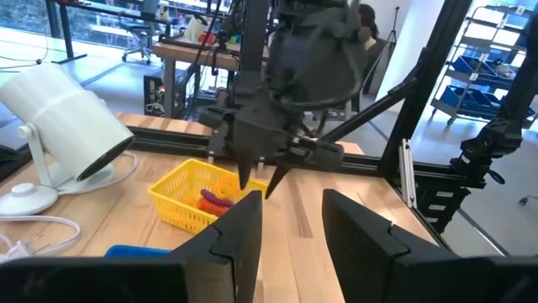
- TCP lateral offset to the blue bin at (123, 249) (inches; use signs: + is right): -6.5
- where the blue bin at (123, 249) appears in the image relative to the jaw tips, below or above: below
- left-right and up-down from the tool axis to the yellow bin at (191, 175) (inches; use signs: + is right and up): -5.9, -5.5
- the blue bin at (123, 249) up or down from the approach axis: down
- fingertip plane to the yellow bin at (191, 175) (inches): 13.1
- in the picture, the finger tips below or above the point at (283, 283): above
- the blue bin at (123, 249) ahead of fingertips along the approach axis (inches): 5.4
